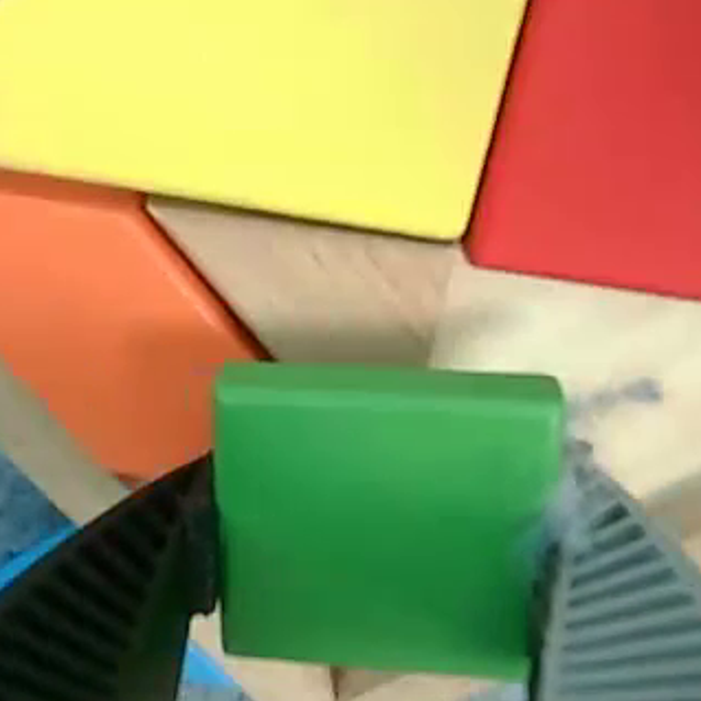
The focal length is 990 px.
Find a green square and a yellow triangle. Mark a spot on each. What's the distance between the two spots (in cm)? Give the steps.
Green square: at (379, 493), depth ≈ 10.7 cm
Yellow triangle: at (275, 31), depth ≈ 10.1 cm
Gap across the image ≈ 4.9 cm
Depth gap = 10.7 − 10.1 = 0.6 cm
Distance = √(gap across the image² + depth gap²) = √(4.9² + 0.6²) = 4.9 cm
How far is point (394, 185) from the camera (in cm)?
10.8
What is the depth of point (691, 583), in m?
0.097
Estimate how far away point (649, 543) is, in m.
0.103
